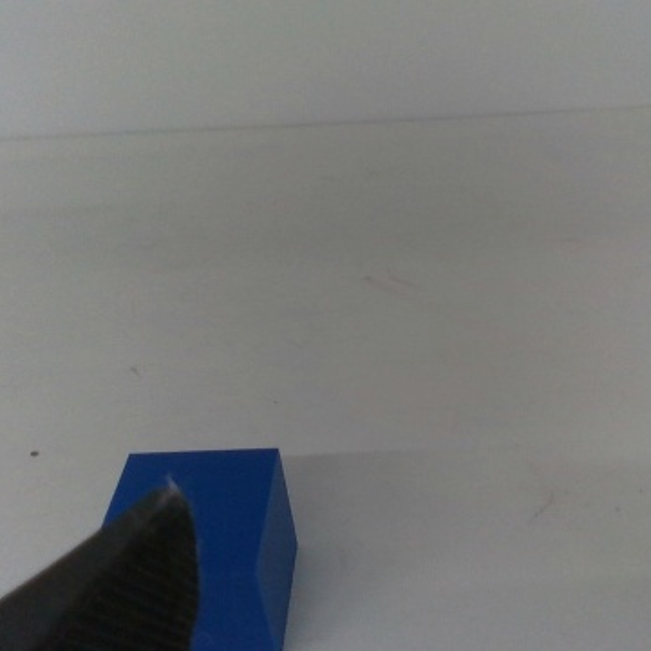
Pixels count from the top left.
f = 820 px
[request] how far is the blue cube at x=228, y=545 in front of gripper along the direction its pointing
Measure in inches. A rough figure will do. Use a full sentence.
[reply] To be level with the blue cube at x=228, y=545, the gripper must still advance 4 in.
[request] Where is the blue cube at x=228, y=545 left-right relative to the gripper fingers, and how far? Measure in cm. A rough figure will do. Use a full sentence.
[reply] The sideways correction needed to align the end effector with the blue cube at x=228, y=545 is 6 cm to the left.
